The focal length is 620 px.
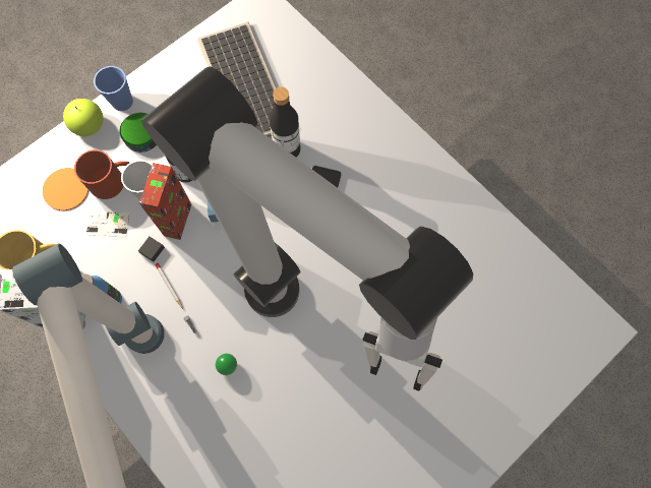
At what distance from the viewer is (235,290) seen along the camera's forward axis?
1292 mm

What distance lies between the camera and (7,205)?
134.6cm

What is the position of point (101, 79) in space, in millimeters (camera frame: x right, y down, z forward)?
(-493, -361, 1362)

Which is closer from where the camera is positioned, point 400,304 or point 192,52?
point 400,304

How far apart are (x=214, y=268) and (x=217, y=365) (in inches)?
8.25

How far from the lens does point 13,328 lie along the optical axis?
208.5 cm

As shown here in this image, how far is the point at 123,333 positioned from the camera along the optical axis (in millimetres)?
1113

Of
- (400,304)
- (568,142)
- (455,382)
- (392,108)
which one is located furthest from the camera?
(568,142)

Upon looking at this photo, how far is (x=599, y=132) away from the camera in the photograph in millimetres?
2329

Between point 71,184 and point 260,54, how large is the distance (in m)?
0.521

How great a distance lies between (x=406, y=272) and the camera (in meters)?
0.647

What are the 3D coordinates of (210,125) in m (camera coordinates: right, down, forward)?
(-0.120, -0.123, 0.646)

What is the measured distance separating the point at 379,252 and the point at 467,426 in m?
0.694

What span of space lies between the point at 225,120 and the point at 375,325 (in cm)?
71.7

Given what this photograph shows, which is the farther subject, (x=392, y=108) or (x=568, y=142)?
(x=568, y=142)

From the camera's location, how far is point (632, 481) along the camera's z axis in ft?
6.407

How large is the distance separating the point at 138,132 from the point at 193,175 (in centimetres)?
77.0

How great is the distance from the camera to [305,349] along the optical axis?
49.43 inches

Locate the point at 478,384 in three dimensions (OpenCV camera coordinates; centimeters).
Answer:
(30.5, 28.1, 123.7)

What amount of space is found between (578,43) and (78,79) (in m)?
1.954

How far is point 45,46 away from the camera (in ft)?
7.959

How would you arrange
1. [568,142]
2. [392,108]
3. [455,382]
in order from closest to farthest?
[455,382]
[392,108]
[568,142]
